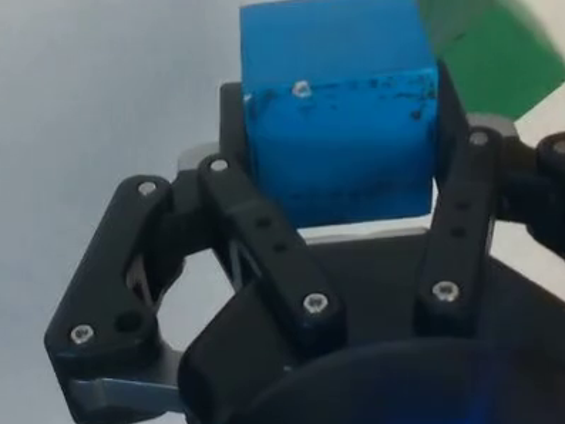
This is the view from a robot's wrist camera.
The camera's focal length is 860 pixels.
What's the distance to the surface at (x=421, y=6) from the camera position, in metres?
0.374m
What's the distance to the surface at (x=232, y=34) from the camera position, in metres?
0.385m
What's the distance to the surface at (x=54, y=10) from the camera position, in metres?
0.372m
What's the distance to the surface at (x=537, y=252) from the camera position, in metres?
0.478m
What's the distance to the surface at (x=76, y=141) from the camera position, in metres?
0.413m
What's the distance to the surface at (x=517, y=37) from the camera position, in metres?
0.338m
